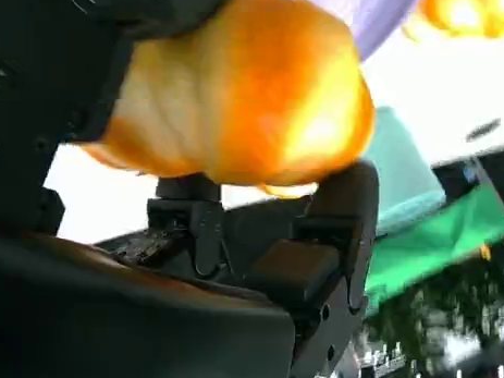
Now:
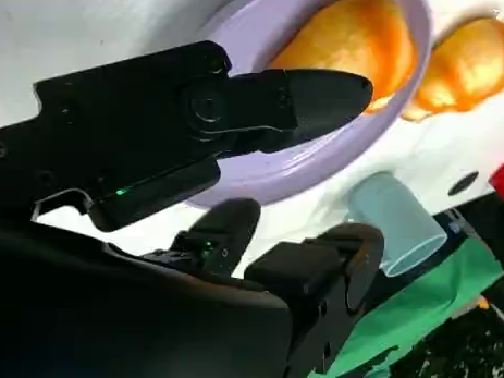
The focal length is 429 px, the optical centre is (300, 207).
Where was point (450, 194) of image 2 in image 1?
[467, 139]
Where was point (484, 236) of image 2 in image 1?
[499, 186]
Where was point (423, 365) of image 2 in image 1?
[417, 295]
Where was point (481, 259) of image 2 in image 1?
[490, 211]
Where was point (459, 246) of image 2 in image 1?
[469, 194]
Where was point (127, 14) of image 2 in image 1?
out of view
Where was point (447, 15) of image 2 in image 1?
out of view
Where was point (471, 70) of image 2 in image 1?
out of view
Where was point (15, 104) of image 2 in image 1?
out of view
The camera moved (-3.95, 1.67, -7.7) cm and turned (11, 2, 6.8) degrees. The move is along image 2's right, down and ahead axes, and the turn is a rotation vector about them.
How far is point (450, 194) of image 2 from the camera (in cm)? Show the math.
Same point in image 1: (467, 139)
Lens distortion: small
Corrected for the turn = (467, 139) rotated by (-11, -2, -6.8) degrees = (443, 204)
Shift in y = 204 − 194 = 10 px
Pixels from centre = 204 − 207 = -3 px
Depth = (focal length × move down − pixels from centre × move ahead) / shift = (429 × 1.67 − (-3) × (-7.7)) / 10 = (716.43 − 23.1) / 10 = 693.33 / 10 = 69.3 cm
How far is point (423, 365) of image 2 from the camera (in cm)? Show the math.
Same point in image 1: (417, 295)
Lens distortion: small
Corrected for the turn = (417, 295) rotated by (-11, -2, -6.8) degrees = (422, 369)
Shift in y = 369 − 365 = 4 px, too small to triangulate
Depth by eye ≈ 447.7 cm
